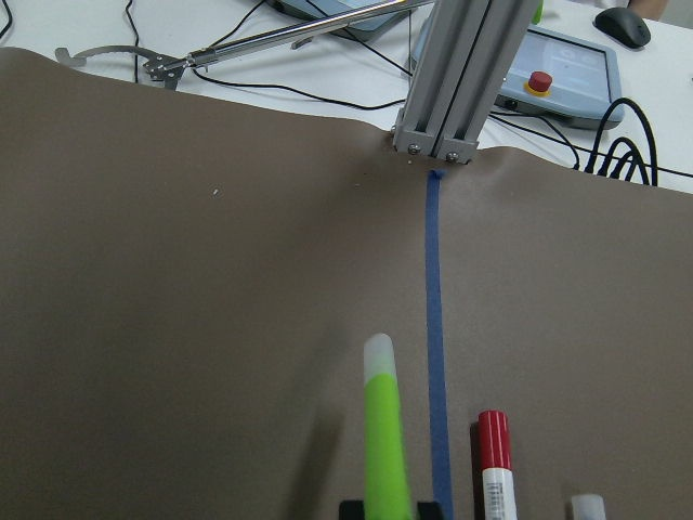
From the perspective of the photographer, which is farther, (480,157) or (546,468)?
(480,157)

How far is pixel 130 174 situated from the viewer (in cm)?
35.6

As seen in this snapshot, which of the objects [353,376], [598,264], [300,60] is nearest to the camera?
[353,376]

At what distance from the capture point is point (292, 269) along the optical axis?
329mm

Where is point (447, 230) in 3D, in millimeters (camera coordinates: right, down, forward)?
(76, -21, 375)

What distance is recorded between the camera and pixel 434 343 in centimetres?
31.1

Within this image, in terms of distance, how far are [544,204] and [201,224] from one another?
273 millimetres

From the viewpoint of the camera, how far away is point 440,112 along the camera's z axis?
1.269 ft

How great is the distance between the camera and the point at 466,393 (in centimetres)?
29.4

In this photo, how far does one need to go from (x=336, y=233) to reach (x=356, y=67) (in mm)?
424

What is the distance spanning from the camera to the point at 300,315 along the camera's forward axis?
30.7 centimetres

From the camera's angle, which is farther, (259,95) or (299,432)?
(259,95)

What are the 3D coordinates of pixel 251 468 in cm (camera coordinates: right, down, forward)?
(-4.7, 10.4, 24.8)

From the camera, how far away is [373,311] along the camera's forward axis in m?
0.32

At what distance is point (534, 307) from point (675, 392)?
0.329 ft

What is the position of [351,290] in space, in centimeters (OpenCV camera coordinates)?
(0.3, 2.1, 32.5)

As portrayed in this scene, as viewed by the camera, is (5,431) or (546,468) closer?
(5,431)

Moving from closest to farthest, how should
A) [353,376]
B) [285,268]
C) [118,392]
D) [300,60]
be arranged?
[118,392] < [353,376] < [285,268] < [300,60]

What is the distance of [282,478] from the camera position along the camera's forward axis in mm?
247

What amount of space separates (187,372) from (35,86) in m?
0.28

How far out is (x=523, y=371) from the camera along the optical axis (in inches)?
12.22

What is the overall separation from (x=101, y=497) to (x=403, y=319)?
188 millimetres

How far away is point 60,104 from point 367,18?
456 mm
